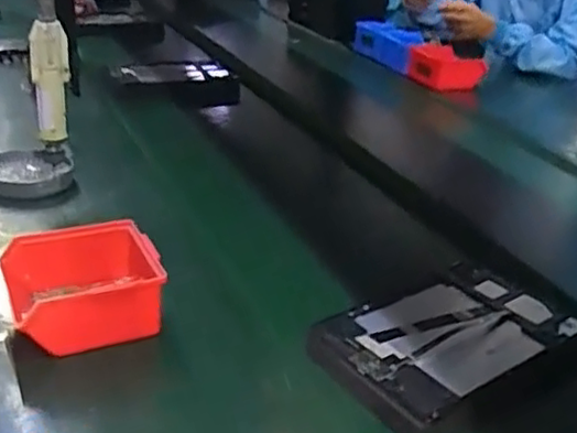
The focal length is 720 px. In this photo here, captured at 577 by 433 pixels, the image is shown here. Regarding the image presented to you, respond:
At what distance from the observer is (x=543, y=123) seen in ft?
5.58

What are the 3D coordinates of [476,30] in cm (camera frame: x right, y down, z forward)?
(45.2, -44.9, 172.8)

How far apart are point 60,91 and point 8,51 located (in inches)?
25.85

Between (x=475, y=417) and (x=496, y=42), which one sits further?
(x=496, y=42)

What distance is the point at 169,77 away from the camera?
146.3cm

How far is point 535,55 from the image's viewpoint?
5.335ft

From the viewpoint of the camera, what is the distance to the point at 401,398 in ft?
1.97

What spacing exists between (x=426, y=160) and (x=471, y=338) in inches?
46.97

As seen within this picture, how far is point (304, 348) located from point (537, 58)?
3.974 ft

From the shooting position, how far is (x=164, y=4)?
252.3 cm

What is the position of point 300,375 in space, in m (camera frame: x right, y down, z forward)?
(0.010, 0.140, 0.637)

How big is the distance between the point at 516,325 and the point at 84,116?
2.909 feet

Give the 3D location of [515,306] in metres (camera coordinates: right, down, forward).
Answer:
(0.233, 0.092, 0.746)

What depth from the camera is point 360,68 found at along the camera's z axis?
5.918 feet

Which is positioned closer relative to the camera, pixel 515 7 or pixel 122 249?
pixel 122 249

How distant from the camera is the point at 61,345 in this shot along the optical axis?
0.63 m

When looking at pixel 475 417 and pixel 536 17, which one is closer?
pixel 475 417

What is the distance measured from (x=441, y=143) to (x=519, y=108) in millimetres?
198

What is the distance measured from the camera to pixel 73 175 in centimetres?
95.5

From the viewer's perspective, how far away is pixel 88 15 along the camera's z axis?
1776mm

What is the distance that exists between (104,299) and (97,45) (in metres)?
1.19

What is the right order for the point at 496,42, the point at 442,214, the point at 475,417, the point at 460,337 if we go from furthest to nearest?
the point at 496,42 > the point at 442,214 > the point at 460,337 > the point at 475,417

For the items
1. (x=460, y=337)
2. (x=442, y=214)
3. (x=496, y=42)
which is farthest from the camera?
(x=496, y=42)
